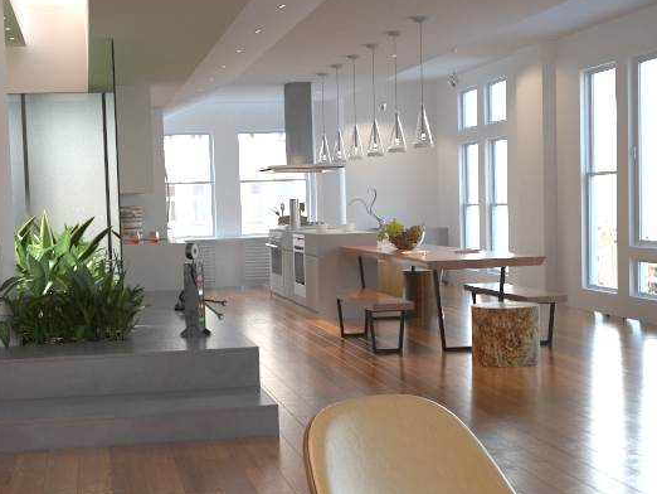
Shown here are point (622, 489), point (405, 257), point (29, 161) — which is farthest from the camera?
point (29, 161)

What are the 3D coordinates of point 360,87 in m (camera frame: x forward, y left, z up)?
(13.90, -0.39, 1.96)

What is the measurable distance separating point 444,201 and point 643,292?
214 inches

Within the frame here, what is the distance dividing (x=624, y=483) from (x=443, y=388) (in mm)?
2342

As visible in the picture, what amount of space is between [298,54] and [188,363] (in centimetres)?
514

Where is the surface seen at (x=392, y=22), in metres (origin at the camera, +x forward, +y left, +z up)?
(8.82, -0.49, 1.75)

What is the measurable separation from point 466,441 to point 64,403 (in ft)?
12.1

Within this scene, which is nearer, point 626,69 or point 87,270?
point 87,270

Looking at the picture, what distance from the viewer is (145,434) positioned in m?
5.42

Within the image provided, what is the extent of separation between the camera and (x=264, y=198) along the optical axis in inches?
619

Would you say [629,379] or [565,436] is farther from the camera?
[629,379]

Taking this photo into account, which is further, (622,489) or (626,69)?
(626,69)

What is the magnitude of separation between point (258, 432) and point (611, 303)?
19.4 ft

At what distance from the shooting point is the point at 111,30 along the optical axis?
7002mm

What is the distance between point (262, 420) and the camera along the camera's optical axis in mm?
5544

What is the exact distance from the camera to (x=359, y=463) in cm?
229

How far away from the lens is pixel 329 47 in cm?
1012

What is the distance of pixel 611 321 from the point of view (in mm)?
10064

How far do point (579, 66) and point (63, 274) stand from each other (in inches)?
234

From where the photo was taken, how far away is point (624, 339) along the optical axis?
886cm

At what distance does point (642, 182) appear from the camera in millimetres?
10134

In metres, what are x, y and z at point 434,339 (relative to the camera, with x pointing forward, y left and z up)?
(9.14, -0.86, -0.76)

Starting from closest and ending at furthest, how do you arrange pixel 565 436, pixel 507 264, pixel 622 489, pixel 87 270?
1. pixel 622 489
2. pixel 565 436
3. pixel 87 270
4. pixel 507 264
